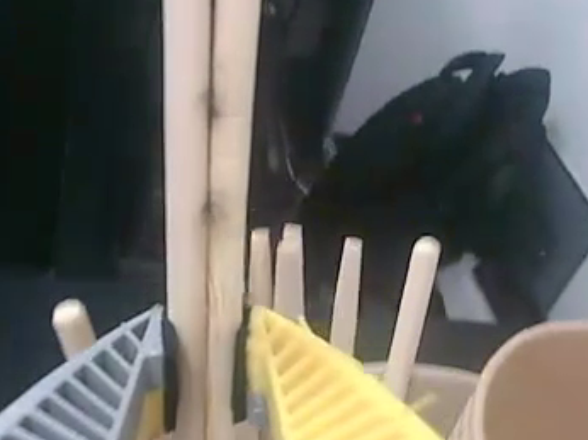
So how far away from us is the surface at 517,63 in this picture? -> approximately 189.3 centimetres
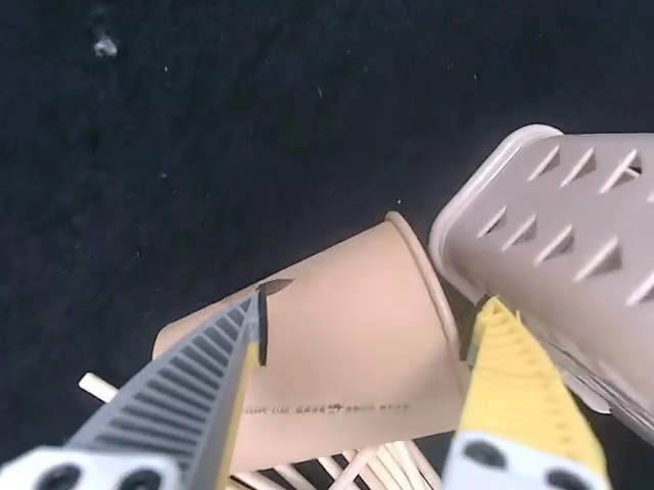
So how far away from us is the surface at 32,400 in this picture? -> approximately 17.3 centimetres
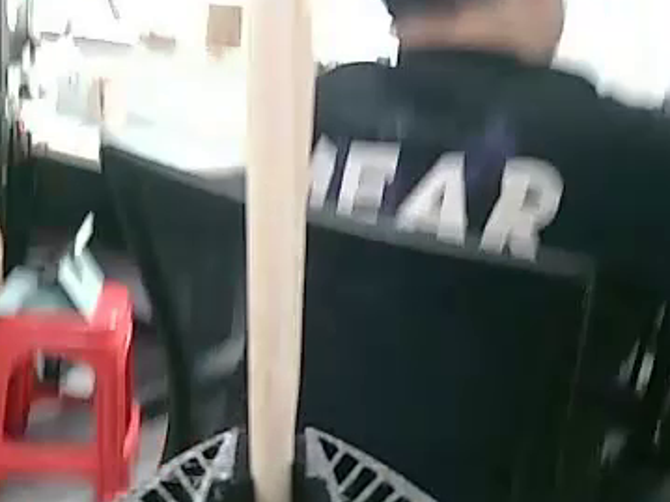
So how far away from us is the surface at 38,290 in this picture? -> approximately 168.2 centimetres
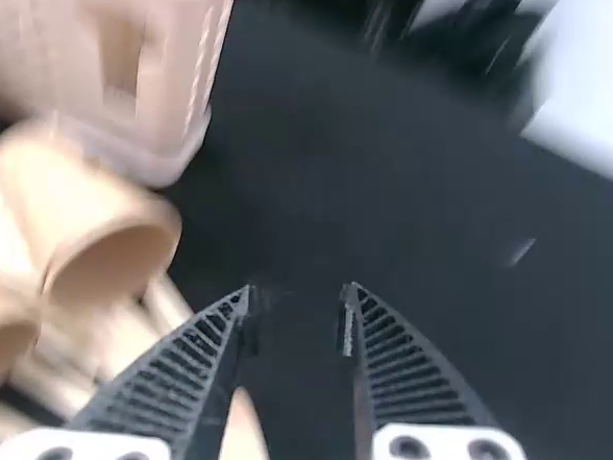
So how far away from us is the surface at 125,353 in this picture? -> approximately 25.6 centimetres
